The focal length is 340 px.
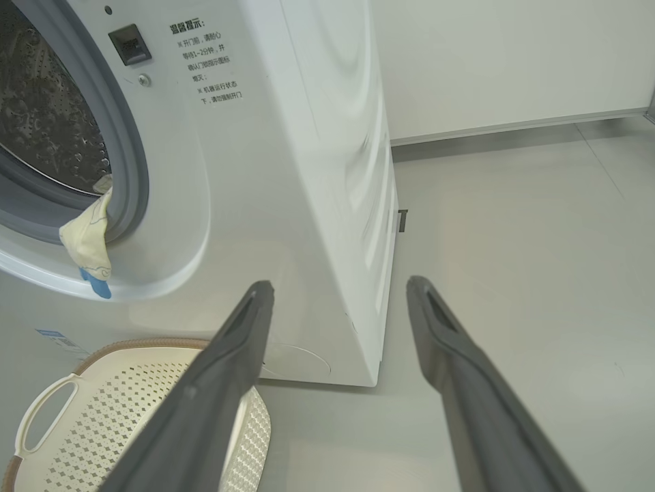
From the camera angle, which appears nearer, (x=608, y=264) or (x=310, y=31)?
(x=310, y=31)

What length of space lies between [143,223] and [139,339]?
239 mm

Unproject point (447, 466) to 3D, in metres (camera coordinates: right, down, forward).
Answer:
(0.143, 0.262, 0.387)

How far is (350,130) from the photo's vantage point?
360 millimetres

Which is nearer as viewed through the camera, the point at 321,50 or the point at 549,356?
the point at 321,50

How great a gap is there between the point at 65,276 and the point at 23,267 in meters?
0.055

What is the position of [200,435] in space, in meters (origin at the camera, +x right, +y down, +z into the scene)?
(-0.023, 0.035, 0.062)

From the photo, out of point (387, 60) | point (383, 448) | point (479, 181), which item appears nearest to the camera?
point (383, 448)

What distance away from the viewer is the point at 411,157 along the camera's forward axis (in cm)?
89.4

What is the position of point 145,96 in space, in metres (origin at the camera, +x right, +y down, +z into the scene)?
(-0.133, -0.110, 0.245)

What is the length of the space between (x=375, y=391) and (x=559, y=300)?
316 millimetres

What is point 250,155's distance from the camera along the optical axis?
0.775 ft

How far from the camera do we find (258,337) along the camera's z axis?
0.282 feet

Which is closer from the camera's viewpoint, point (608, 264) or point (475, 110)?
point (608, 264)

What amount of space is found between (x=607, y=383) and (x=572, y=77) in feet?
1.951

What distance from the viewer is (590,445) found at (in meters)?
0.359

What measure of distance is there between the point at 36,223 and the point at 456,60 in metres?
0.744

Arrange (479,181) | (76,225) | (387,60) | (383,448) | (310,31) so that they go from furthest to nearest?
(479,181), (387,60), (383,448), (76,225), (310,31)

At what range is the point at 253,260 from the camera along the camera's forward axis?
31.6 centimetres

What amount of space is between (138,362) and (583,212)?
0.814m

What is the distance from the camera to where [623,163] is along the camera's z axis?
66.5 centimetres

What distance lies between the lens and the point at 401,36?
0.640 meters

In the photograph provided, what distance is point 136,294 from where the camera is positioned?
16.58 inches
